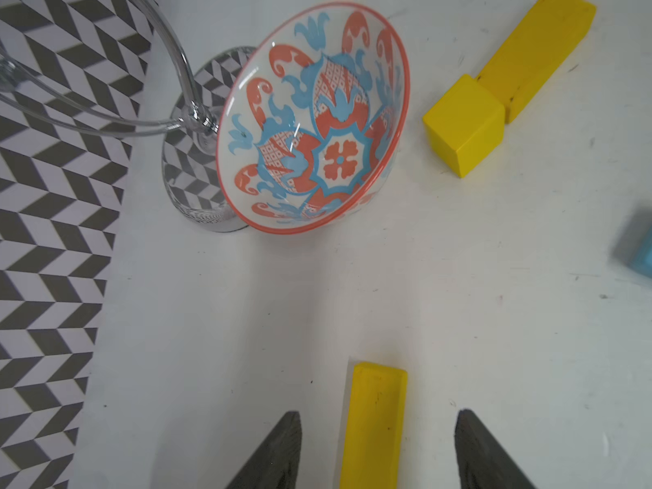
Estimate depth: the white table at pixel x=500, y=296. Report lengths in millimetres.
137 mm.
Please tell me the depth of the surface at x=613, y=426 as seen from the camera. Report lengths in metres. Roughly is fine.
0.10 m.
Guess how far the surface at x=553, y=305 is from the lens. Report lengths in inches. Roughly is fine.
5 in.
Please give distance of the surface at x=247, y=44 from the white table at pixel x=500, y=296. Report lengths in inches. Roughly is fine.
12 in.
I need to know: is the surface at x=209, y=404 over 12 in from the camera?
No.
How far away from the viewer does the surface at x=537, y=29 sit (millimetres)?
140 mm.
